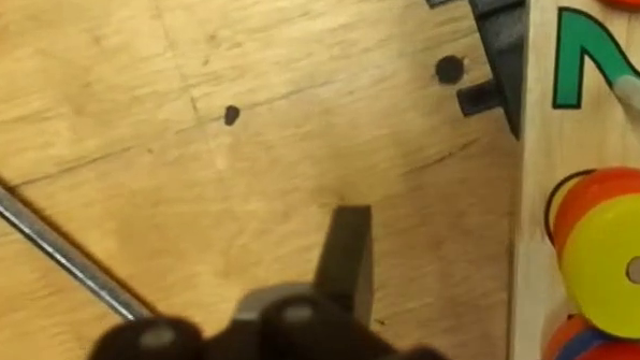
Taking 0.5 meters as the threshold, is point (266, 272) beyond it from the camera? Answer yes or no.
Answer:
no
